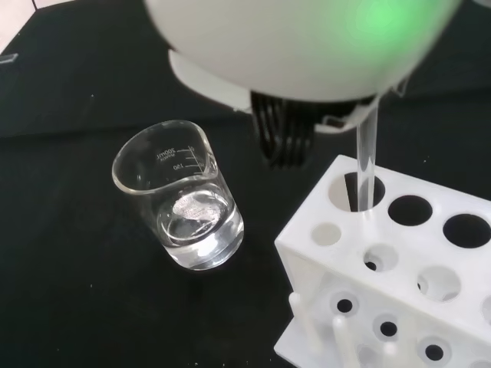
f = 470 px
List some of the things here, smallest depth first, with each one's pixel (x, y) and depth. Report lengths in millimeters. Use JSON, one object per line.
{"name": "white test tube rack", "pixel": [405, 280], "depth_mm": 218}
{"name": "clear glass beaker", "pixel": [170, 171], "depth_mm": 360}

